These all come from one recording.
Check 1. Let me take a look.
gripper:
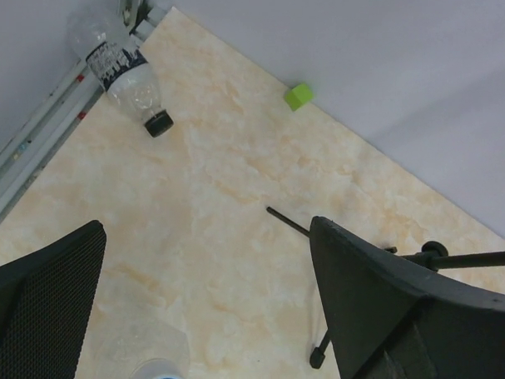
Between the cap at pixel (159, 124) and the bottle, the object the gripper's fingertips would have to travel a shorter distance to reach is the cap.
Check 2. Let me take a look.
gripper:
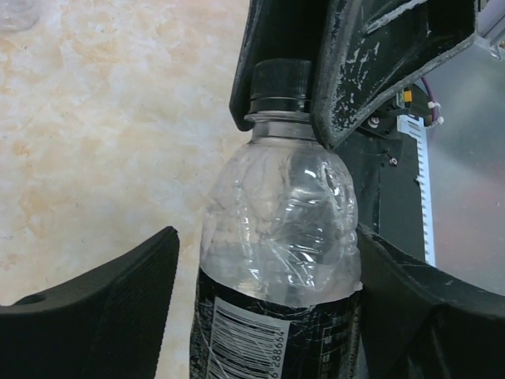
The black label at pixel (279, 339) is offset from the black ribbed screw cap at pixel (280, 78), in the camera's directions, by 0.1 cm to the left, 7.4 cm down and 1.6 cm back.
